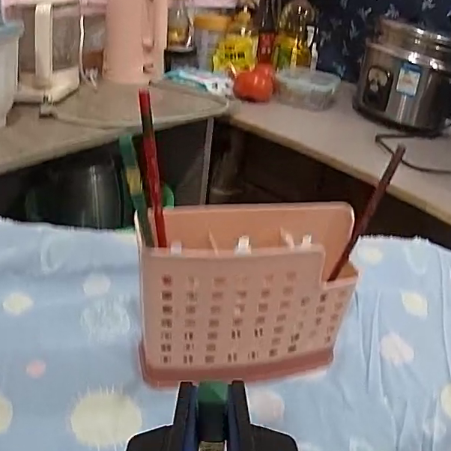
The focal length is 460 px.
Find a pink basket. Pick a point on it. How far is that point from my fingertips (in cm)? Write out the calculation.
Where the fingertips would meet: pixel (210, 394), depth ≈ 13.1 cm
Pink basket: pixel (225, 313), depth ≈ 36.0 cm
Ahead = object depth - fingertip depth = 36.0 - 13.1 = 22.9 cm
Right of the fingertips ≈ 1.1 cm
Down from the fingertips ≈ -0.4 cm
Distance = √(ahead² + right² + down²) = √(22.9² + 1.1² + (-0.4)²) = 22.9 cm
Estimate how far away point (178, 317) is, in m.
0.358
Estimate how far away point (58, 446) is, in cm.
33.9
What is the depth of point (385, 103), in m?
0.976
